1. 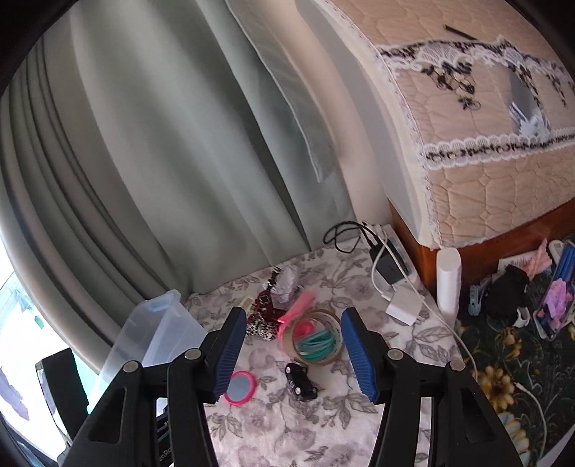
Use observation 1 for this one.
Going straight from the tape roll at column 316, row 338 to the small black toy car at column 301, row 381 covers 7.5 cm.
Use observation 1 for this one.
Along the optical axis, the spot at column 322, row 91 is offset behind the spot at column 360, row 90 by 10.2 cm.
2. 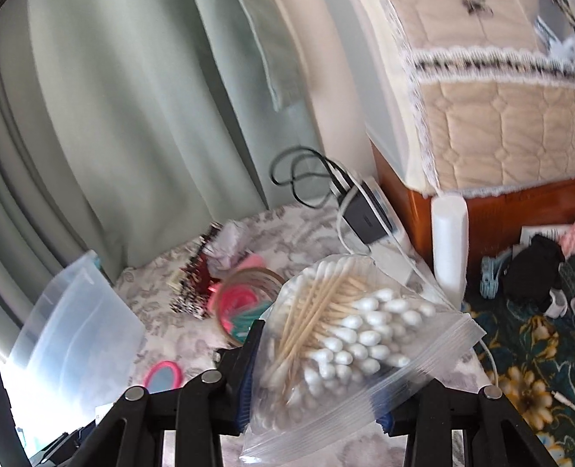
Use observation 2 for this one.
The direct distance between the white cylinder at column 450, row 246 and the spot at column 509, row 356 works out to 16.2 cm.
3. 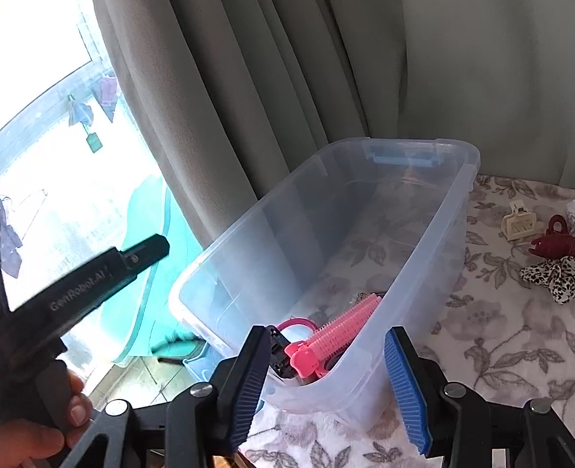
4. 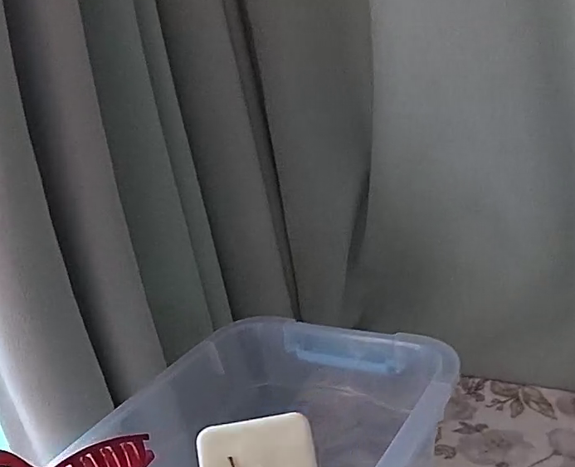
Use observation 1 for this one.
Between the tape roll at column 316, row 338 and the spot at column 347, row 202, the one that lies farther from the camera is the spot at column 347, row 202.
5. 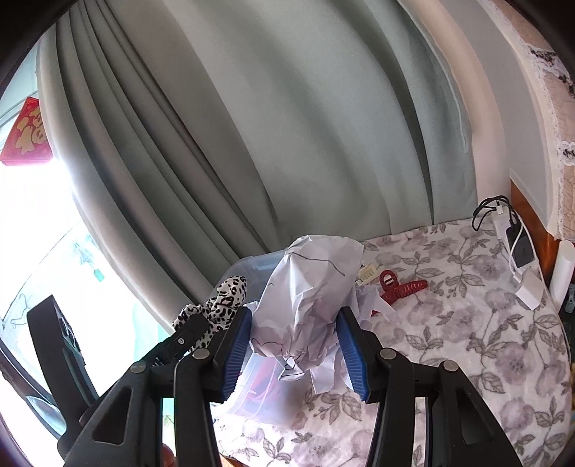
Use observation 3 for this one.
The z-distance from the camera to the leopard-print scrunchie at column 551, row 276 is 22.7 cm.
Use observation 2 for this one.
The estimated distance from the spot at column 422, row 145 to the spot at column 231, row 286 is 26.9 cm.
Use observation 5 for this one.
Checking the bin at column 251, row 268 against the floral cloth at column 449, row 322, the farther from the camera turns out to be the bin.
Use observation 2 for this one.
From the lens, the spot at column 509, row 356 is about 20.2 cm away.
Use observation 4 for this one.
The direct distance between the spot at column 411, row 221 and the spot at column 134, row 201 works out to 26.8 cm.
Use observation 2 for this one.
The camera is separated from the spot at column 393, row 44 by 19.5 cm.
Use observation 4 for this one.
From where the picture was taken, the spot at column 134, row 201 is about 44.0 cm away.
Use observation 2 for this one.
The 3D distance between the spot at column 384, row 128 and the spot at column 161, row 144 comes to 38.2 cm.
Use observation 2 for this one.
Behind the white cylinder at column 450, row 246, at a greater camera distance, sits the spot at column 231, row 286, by 8.4 cm.
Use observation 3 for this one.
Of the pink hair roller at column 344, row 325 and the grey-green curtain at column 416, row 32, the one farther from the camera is the grey-green curtain.
